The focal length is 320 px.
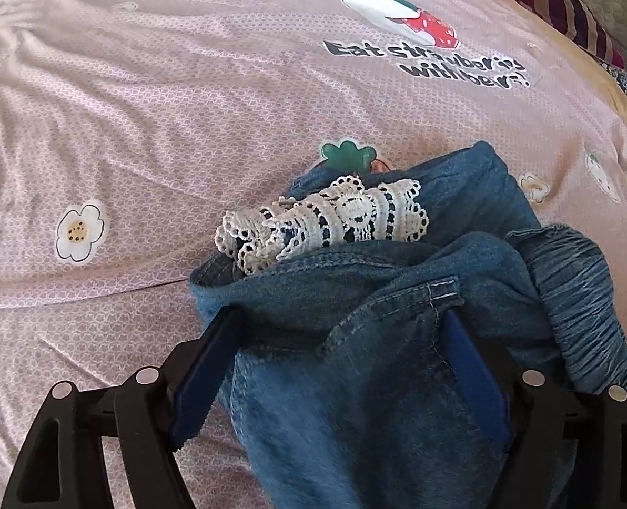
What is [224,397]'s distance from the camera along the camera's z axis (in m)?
0.107

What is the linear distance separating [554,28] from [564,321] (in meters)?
1.077

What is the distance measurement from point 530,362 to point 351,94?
0.643 ft

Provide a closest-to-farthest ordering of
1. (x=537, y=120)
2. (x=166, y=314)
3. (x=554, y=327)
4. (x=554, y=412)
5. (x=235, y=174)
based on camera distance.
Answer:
(x=554, y=412) → (x=554, y=327) → (x=166, y=314) → (x=235, y=174) → (x=537, y=120)

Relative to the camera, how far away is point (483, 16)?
13.74 inches

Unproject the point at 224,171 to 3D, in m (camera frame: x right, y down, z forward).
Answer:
(-0.048, -0.044, 0.164)

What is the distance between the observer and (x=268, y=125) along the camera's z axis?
182mm

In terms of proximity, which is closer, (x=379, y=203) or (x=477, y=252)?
(x=477, y=252)

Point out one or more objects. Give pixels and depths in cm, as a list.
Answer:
- pink strawberry-print bedsheet (181, 79): 18.1 cm
- blue denim pants (392, 368): 9.5 cm

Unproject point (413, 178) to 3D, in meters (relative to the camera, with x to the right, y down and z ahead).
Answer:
(0.047, -0.036, 0.145)

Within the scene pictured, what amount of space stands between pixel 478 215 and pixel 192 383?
14.0 centimetres

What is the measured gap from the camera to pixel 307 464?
8.7cm

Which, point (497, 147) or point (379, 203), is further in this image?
point (497, 147)

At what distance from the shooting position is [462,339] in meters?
0.089

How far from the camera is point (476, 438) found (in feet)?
0.288

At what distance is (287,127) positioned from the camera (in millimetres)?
184

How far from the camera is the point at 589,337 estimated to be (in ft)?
0.285

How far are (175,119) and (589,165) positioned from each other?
1.235 feet
